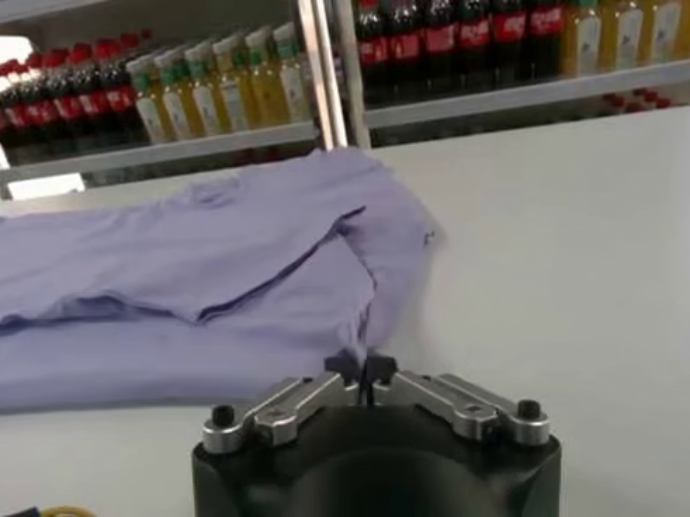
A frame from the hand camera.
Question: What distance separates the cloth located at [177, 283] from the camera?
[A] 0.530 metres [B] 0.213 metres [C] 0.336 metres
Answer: [C]

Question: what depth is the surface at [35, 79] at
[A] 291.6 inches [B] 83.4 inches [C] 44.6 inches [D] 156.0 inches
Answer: [C]

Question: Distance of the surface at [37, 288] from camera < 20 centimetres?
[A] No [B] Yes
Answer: [A]

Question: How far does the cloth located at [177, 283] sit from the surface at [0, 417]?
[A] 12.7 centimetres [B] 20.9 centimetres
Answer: [A]

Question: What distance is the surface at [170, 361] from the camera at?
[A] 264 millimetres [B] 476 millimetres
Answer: [A]

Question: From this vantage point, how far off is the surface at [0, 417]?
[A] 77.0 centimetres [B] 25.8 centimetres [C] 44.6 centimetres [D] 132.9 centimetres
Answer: [B]

